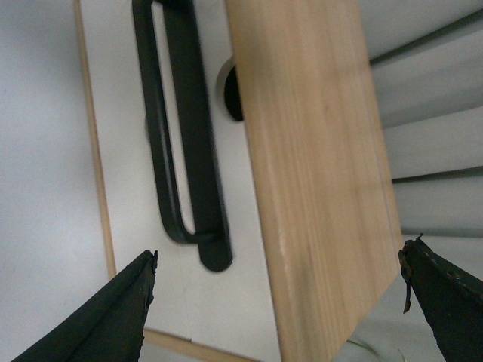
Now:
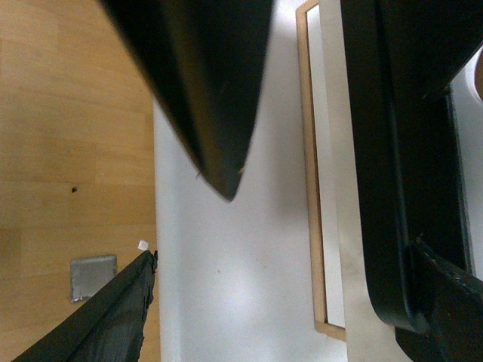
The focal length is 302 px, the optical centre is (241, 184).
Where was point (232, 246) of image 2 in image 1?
out of view
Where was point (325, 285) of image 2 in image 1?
hidden
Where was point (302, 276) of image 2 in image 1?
[89, 281]
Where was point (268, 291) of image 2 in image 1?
[33, 304]
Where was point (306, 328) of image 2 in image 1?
hidden
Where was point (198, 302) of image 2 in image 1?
out of view
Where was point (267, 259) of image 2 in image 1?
[31, 270]
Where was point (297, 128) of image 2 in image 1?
[79, 125]
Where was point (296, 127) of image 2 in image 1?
[78, 124]
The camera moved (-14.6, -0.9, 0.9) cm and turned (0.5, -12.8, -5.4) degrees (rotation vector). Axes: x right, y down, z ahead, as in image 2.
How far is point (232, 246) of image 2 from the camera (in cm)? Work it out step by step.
Match in image 1: out of view, so can't triangulate
Estimated depth ≈ 25.3 cm
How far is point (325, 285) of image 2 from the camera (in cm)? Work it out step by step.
Match in image 1: hidden, so can't triangulate
Estimated depth ≈ 30.3 cm
